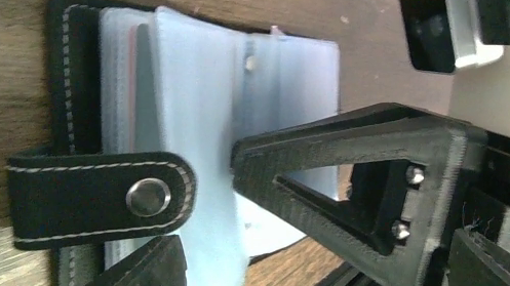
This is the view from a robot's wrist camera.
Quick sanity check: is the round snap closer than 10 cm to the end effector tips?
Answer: Yes.
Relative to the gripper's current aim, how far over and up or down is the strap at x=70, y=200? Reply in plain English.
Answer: 5.8 cm left and 1.3 cm up, then it's aligned.
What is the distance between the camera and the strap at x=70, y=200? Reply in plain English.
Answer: Roughly 9.3 cm from the viewpoint.
